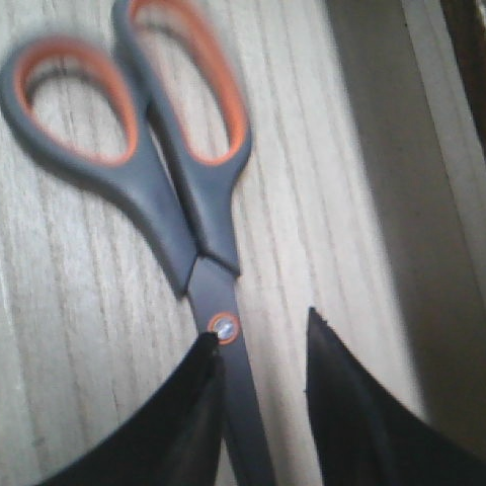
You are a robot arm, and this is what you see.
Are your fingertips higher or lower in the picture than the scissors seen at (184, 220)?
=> lower
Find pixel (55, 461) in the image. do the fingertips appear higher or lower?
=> higher
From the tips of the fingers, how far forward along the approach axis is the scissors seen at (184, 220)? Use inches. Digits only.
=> 3.0
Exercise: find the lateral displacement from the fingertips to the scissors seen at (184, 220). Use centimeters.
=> 3.1 left
